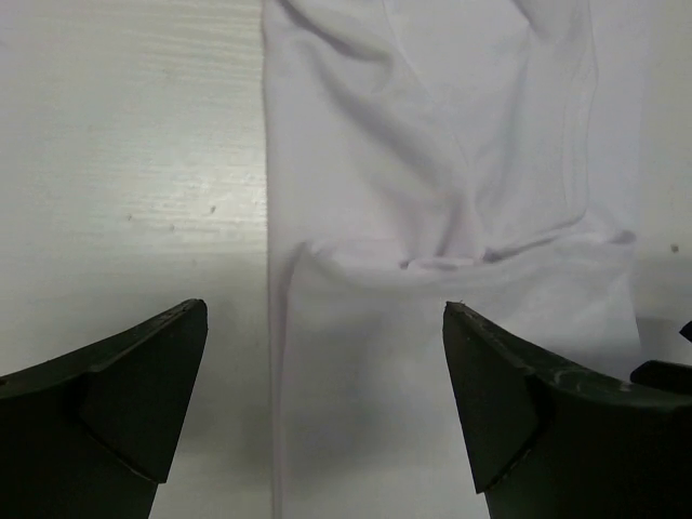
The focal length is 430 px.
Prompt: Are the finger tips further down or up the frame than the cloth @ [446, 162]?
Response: In the frame, the finger tips appear further down.

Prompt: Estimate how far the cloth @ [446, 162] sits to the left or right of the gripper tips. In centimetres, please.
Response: Roughly 6.2 cm to the right for the cloth @ [446, 162].

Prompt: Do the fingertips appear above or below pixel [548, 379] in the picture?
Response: The fingertips appear above pixel [548, 379] in the picture.

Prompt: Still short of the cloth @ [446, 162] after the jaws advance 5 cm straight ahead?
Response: Yes

